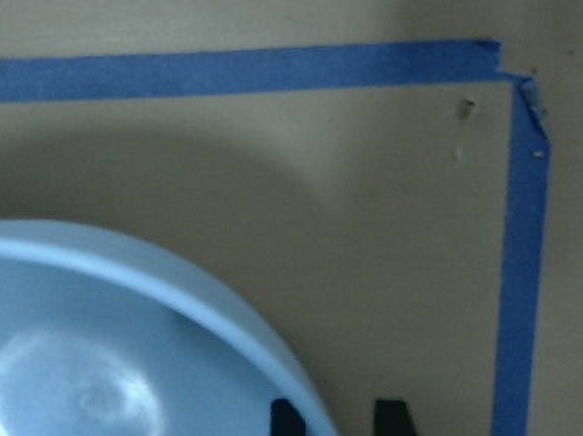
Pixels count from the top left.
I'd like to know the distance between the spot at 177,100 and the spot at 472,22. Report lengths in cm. 7.1 cm
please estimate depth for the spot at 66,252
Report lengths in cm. 14.5 cm
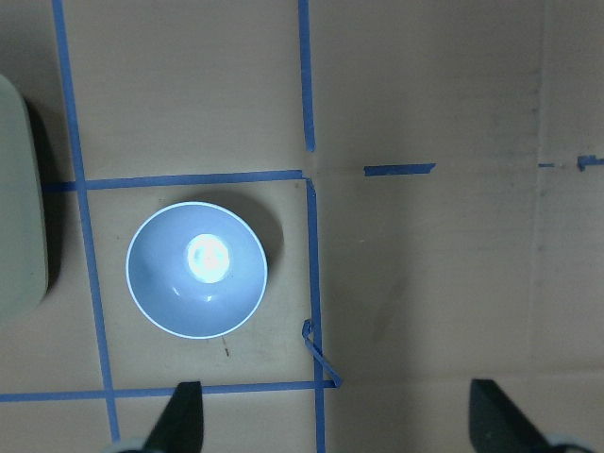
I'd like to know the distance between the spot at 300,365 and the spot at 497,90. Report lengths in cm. 36.2 cm
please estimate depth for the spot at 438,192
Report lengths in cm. 45.9 cm
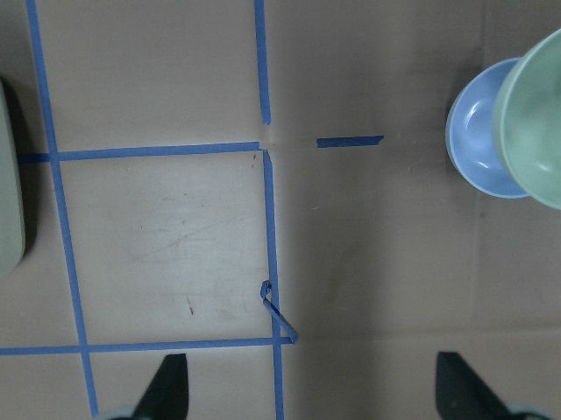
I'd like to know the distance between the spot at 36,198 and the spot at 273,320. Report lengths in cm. 31.2 cm
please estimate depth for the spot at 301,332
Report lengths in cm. 49.9 cm
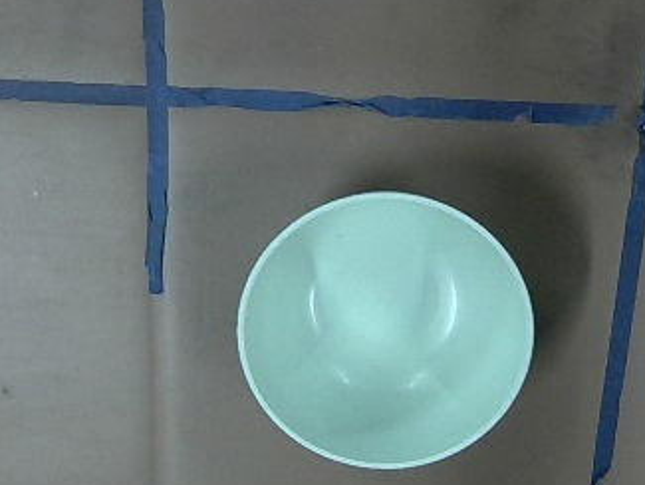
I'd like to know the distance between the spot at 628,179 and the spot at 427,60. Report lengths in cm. 11.4 cm
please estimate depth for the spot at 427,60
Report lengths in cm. 43.2 cm
